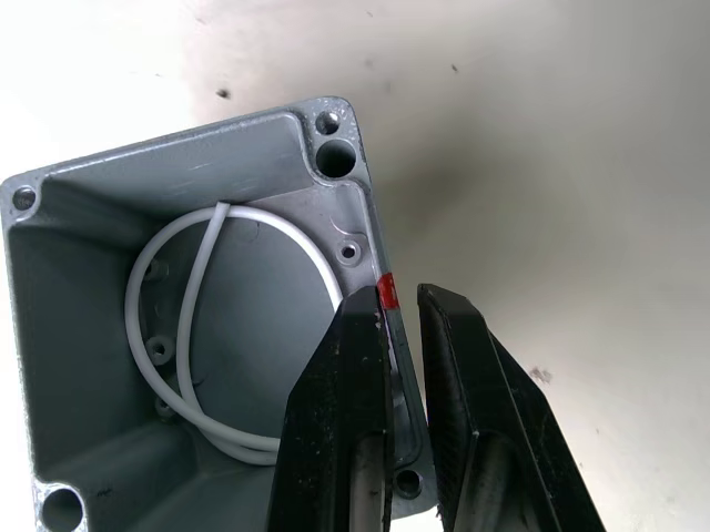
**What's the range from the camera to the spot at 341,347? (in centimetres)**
7.3 centimetres, roughly.

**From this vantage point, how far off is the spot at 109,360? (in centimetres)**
Around 10.9 centimetres.

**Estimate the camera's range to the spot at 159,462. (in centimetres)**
10.6 centimetres.

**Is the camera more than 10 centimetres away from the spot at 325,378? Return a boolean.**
False

